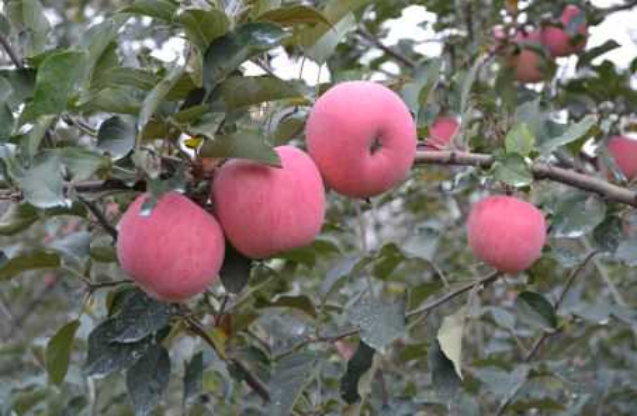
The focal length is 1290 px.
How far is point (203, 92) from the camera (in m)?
1.00
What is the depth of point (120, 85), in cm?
100.6
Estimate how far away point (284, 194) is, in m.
0.99
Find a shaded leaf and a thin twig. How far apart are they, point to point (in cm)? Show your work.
Shaded leaf: pixel (238, 49), depth ≈ 97.0 cm
Thin twig: pixel (100, 217), depth ≈ 106.8 cm
Difference in the image plane ≈ 17.5 cm
Depth difference = 106.8 − 97.0 = 9.8 cm
Distance = √(difference in the image plane² + depth difference²) = √(17.5² + 9.8²) = 20.1 cm
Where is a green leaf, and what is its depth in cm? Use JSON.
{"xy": [256, 90], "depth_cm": 99.2}
